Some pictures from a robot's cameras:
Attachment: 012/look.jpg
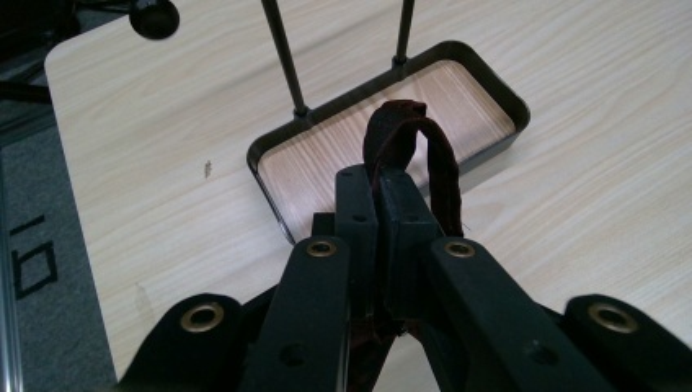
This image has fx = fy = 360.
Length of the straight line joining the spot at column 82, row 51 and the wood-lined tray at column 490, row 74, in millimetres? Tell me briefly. About 395 millimetres.
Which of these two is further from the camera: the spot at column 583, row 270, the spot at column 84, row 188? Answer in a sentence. My answer is the spot at column 84, row 188.
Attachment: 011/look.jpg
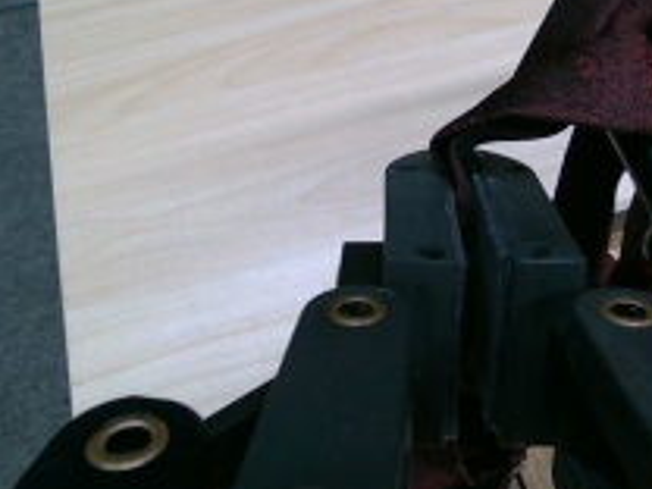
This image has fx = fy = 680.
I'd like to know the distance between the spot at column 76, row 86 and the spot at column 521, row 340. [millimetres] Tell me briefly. ~296 millimetres
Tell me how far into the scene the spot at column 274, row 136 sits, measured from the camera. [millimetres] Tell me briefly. 308 millimetres, roughly.
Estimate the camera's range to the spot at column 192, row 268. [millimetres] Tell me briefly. Close to 289 millimetres.
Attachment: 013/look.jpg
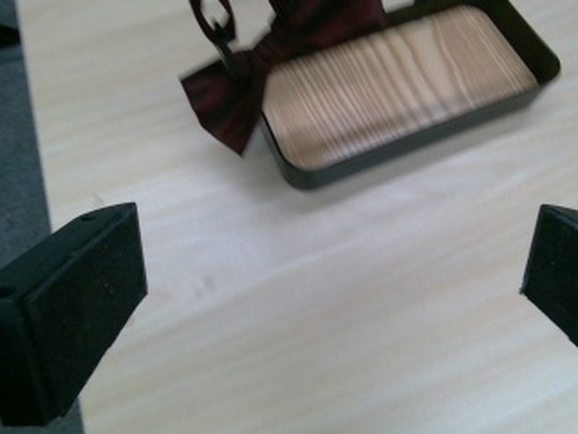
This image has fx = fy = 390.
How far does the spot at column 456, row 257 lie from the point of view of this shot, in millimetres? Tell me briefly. Roughly 238 millimetres.
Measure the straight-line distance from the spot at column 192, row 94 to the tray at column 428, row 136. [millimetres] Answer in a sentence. The distance is about 150 millimetres.
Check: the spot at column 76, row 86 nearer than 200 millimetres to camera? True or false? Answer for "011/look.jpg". False.
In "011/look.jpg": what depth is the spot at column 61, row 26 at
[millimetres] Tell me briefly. 345 millimetres.
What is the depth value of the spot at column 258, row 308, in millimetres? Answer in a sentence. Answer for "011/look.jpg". The camera is 279 millimetres from the spot at column 258, row 308.
